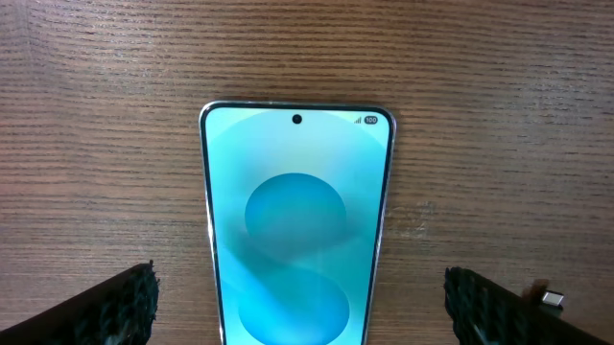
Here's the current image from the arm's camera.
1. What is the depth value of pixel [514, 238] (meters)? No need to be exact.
0.14
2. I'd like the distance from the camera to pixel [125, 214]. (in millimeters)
132
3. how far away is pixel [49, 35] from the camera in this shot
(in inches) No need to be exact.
4
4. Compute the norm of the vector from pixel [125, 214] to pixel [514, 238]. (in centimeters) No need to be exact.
17
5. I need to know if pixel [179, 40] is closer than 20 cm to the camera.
Yes.
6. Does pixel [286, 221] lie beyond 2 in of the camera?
Yes.
